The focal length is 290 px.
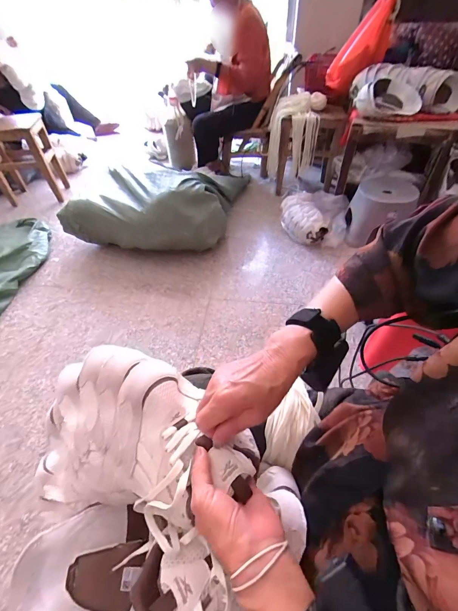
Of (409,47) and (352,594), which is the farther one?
(409,47)

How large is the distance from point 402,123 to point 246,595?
160.1cm

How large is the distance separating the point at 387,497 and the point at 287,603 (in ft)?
0.370

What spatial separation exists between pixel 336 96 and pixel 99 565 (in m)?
1.954

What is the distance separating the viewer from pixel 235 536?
248 mm

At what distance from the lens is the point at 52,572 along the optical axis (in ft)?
1.256

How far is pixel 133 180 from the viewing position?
129.2cm

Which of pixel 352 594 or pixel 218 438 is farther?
pixel 218 438

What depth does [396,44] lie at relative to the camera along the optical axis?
1334mm

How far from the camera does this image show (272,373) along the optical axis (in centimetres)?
30.9

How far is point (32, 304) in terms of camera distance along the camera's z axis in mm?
1211

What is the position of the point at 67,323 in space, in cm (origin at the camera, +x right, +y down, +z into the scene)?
(-62.8, 7.0, 113.9)

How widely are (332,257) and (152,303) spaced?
83.0 centimetres

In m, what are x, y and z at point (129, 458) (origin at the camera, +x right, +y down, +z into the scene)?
(-0.113, 0.172, 0.332)

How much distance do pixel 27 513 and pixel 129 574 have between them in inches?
20.91

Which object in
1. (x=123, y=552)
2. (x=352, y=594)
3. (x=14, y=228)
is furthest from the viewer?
(x=14, y=228)

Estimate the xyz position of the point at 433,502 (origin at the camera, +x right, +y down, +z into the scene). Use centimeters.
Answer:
(14.9, 14.4, 21.4)

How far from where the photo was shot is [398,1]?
1.218 meters

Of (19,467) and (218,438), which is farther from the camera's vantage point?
(19,467)

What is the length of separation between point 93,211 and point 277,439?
3.928ft

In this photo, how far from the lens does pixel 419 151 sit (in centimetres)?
138.3

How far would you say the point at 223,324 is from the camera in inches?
44.14

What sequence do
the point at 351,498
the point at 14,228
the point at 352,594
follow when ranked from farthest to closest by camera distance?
the point at 14,228 > the point at 351,498 > the point at 352,594
